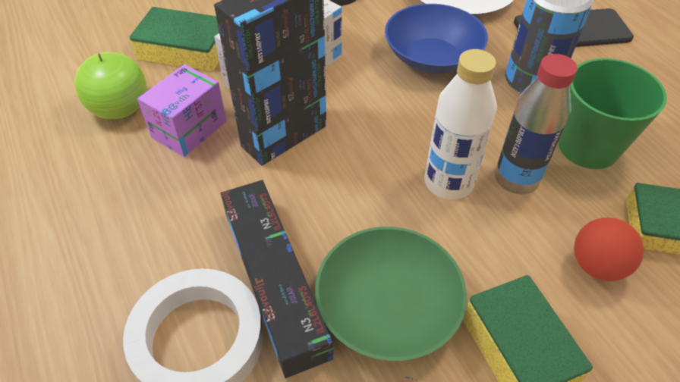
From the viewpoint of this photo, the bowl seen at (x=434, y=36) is 0.747 m away.
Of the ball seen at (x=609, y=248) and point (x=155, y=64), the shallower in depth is the ball seen at (x=609, y=248).
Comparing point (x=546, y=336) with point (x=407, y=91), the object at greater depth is point (x=407, y=91).
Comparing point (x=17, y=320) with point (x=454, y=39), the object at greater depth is point (x=454, y=39).
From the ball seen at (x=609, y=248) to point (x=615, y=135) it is 0.130 m.
